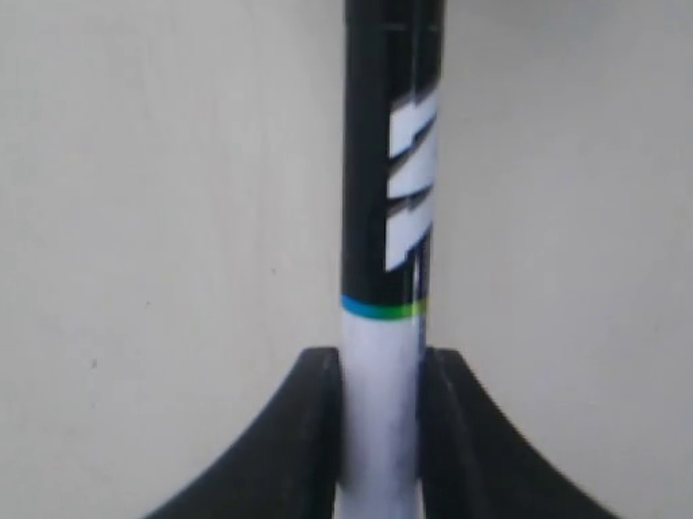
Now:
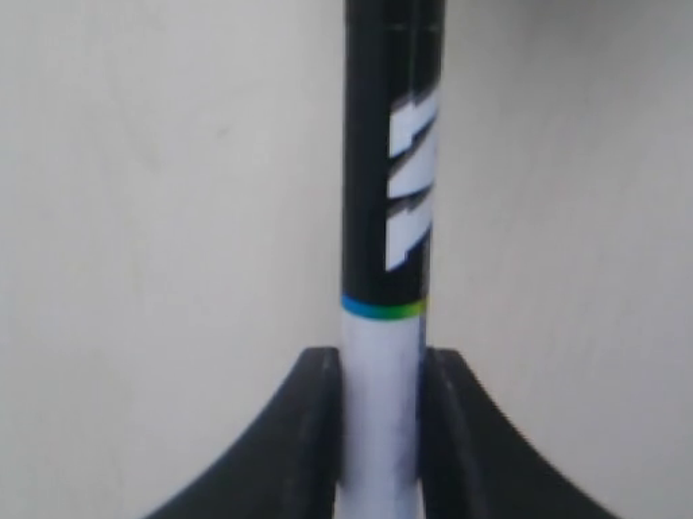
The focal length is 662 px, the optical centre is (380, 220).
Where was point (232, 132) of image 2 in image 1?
out of view
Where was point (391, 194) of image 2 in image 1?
moved
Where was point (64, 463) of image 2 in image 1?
out of view
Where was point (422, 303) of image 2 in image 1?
moved
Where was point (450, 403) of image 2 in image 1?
on the gripper
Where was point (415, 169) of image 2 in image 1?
moved
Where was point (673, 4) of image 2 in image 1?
out of view
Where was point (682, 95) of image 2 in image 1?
out of view
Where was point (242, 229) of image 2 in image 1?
out of view
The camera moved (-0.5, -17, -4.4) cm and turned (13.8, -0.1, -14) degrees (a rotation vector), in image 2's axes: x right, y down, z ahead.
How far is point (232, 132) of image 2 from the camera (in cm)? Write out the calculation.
Same point in image 1: out of view, so can't triangulate
Depth by eye ≈ 15.9 cm
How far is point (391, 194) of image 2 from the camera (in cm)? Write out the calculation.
Same point in image 1: it moved, so can't triangulate
Depth by eye ≈ 9.0 cm
